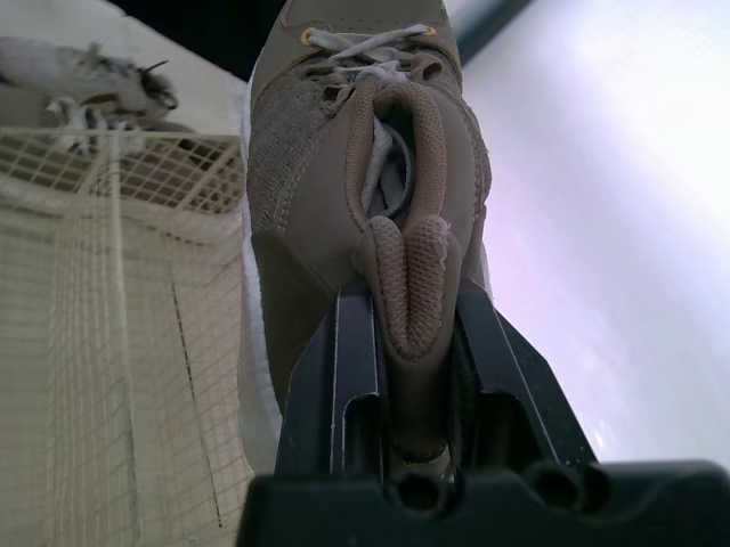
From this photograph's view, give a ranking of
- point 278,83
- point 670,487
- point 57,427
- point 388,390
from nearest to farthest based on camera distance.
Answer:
point 670,487, point 388,390, point 278,83, point 57,427

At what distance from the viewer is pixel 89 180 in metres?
0.378

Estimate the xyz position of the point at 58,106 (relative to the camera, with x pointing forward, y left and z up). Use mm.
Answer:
(418, 293, 159)

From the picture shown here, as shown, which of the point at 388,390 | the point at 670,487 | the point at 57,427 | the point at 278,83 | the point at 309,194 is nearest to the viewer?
the point at 670,487

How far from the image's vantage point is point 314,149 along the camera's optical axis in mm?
111

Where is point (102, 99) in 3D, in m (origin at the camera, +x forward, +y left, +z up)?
(0.449, 0.270, 0.177)

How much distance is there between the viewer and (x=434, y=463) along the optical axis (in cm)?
7.6

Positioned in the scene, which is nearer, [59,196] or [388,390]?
[388,390]

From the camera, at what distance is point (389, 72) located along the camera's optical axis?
12.0cm

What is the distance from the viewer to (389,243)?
77 millimetres

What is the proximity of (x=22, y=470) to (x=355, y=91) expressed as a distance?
1.062ft

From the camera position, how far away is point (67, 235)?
0.385 metres

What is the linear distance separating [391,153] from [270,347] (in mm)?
55

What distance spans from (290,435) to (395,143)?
0.072 meters

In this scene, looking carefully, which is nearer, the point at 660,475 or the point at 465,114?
the point at 660,475

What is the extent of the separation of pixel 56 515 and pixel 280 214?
0.299m

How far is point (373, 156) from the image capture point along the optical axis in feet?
0.342

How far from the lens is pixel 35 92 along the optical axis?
412 millimetres

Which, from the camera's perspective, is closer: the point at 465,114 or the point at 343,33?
the point at 465,114

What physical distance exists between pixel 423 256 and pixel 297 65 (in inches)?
4.12

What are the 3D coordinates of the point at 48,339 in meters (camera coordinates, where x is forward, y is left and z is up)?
(0.331, 0.240, -0.049)

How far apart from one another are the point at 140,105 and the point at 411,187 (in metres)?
0.481

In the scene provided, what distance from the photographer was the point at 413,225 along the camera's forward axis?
80 millimetres
